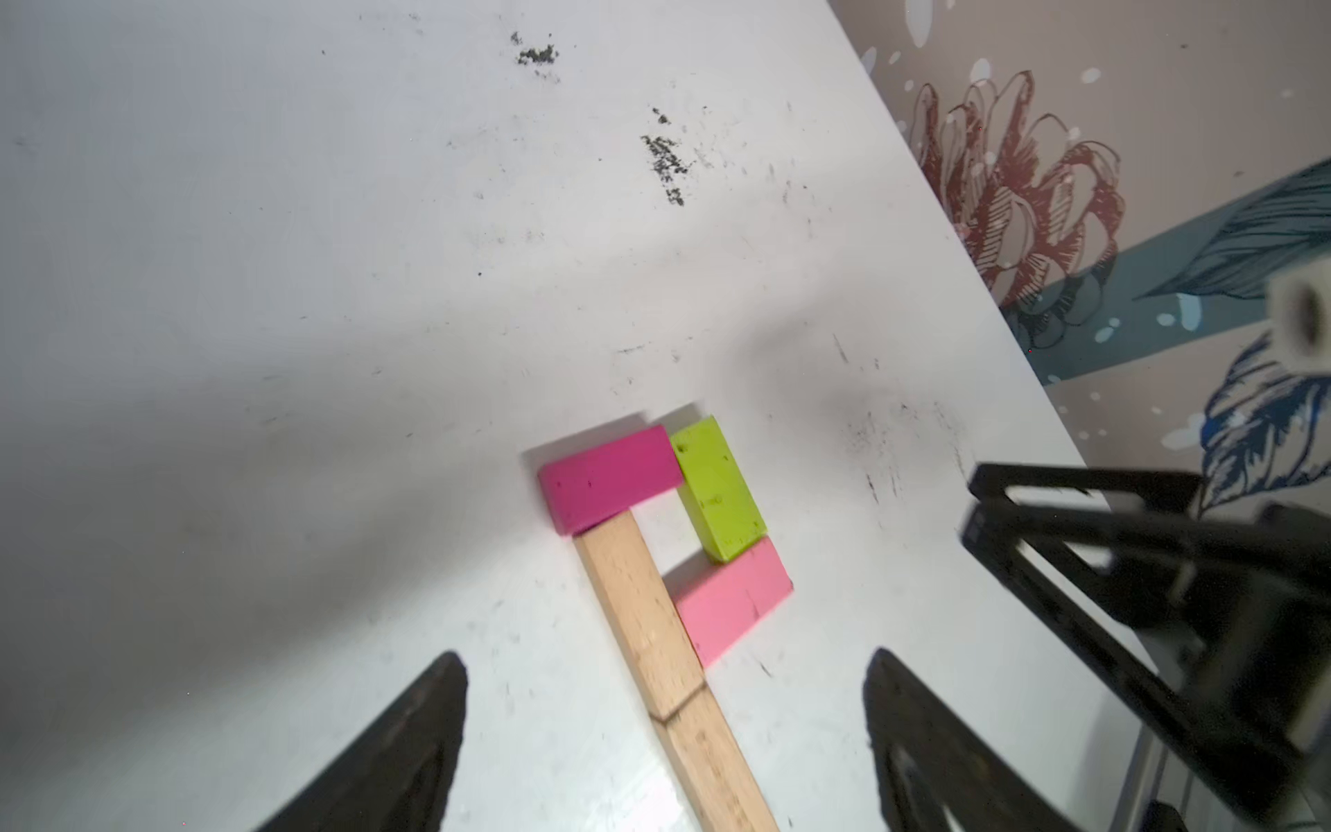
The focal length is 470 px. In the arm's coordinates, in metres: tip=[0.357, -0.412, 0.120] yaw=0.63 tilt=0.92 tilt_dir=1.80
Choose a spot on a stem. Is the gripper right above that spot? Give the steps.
Stem: pixel (642, 613)
Going straight down, the gripper lands at: (536, 633)
Error right in the image ≈ 0.040 m
Error up in the image ≈ 0.007 m
Image right, in the arm's axes = (cos(yaw), sin(yaw)) = (cos(0.63), sin(0.63)) = (0.808, 0.589)
Image up, in the arm's axes = (-sin(yaw), cos(yaw)) = (-0.589, 0.808)
Move = error right × image right + error up × image up = 0.040 × (0.808, 0.589) + 0.007 × (-0.589, 0.808) = (0.028, 0.029) m
Target = tip + move = (0.357, -0.412) + (0.028, 0.029) = (0.385, -0.383) m
Distance to move = √(0.028² + 0.029²) = 0.040 m
Lined up (within 0.02 m)? 0.040 ≥ 0.02, so no
